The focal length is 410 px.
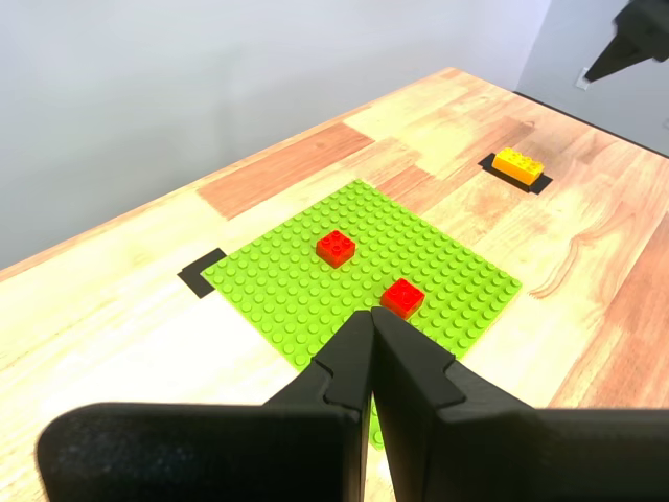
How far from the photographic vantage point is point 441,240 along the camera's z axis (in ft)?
1.655

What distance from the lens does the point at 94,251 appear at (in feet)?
1.487

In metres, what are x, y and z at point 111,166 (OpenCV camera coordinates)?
(-0.545, -0.206, 1.011)

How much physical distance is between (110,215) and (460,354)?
1008mm

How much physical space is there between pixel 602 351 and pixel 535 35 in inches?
98.76

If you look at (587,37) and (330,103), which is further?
(587,37)

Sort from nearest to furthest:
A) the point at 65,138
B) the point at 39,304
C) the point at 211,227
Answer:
the point at 39,304
the point at 211,227
the point at 65,138

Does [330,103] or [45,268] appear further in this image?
[330,103]

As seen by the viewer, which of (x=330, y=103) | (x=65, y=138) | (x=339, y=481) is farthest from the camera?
(x=330, y=103)

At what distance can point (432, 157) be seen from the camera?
0.635 m

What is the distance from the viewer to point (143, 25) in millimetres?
881

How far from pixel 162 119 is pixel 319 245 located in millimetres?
786

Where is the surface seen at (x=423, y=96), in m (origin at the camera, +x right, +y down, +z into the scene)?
(0.176, -0.291, 0.779)

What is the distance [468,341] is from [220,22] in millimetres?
974

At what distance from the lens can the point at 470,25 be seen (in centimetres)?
177.8

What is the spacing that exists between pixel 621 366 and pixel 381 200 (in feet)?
1.053

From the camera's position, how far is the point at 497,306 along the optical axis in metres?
0.435

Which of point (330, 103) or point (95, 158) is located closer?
point (95, 158)

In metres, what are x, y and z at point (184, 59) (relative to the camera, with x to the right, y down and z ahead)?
(-0.357, -0.463, 0.991)

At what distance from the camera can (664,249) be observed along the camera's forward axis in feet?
1.714

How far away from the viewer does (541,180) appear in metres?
0.610

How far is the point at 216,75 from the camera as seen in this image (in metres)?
1.080

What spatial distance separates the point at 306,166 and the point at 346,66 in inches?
37.56
